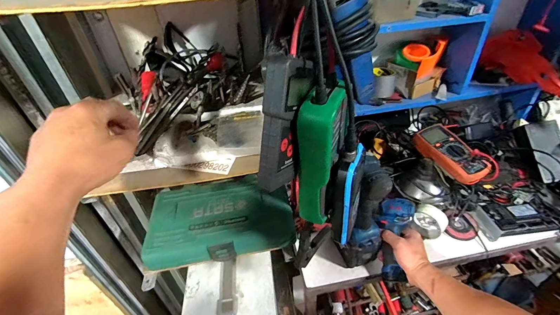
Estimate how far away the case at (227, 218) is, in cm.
56.9
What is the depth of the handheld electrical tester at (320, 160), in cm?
34.8
